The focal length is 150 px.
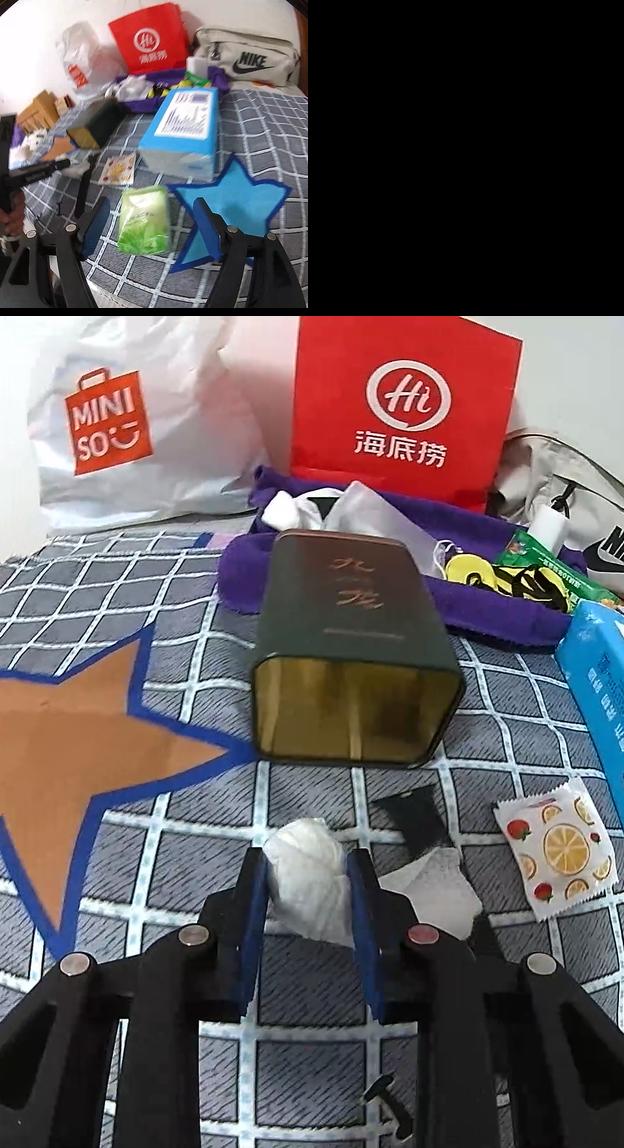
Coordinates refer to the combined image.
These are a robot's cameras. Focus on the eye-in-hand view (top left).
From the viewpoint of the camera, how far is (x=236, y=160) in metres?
0.185

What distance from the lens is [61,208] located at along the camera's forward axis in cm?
21.0

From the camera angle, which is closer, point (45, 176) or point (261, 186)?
point (261, 186)

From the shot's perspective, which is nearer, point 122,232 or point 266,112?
point 122,232

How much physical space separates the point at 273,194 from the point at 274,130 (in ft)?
0.417

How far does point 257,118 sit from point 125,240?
28.0 centimetres

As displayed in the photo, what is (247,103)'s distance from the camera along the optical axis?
0.254 m

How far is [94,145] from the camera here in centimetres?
28.4

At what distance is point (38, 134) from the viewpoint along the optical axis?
3.490 ft

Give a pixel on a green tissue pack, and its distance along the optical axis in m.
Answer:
(144, 220), 0.125 m

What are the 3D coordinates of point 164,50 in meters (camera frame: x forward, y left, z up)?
(0.378, -0.033, 0.332)

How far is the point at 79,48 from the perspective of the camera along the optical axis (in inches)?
14.10

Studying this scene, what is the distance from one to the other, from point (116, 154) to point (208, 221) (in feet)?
0.693

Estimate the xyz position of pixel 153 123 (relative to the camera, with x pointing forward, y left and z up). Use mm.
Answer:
(198, 1, 42)

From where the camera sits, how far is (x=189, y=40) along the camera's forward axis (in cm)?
38.5

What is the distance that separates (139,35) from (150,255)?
54.3 centimetres

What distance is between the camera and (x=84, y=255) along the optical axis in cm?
5.7

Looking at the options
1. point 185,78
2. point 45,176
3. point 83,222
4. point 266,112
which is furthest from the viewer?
point 185,78
